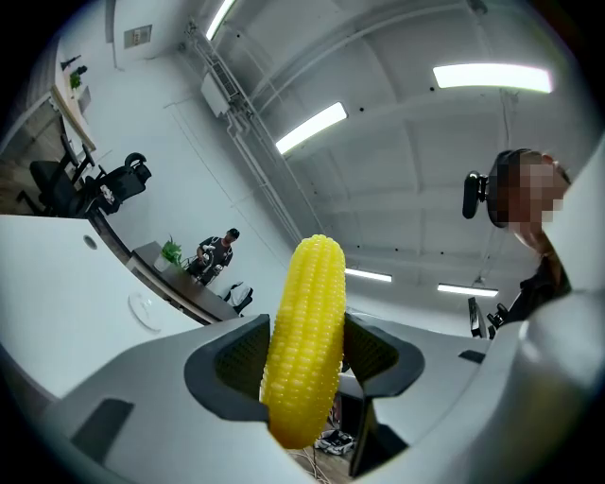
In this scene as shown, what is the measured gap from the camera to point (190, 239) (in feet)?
7.503

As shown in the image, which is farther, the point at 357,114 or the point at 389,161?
the point at 389,161

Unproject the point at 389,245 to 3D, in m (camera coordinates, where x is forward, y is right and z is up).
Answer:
(3.252, 2.142, -0.053)

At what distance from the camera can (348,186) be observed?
292.8cm

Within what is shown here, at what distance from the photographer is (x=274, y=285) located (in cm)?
361.1

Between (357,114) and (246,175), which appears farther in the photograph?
(246,175)

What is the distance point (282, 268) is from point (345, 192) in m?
2.493

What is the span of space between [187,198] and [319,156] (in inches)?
109.19

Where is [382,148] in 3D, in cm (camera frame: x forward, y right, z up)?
(199.8, 133.6, 161.1)

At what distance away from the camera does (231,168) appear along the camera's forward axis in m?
2.698

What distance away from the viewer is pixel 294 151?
292.0 centimetres

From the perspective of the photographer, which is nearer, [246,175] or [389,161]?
[389,161]

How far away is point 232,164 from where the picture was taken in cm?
270.0

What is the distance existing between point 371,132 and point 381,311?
3.956 m

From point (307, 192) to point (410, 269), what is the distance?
11.166 ft

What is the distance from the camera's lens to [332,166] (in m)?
2.796

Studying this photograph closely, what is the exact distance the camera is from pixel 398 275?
357.4 cm
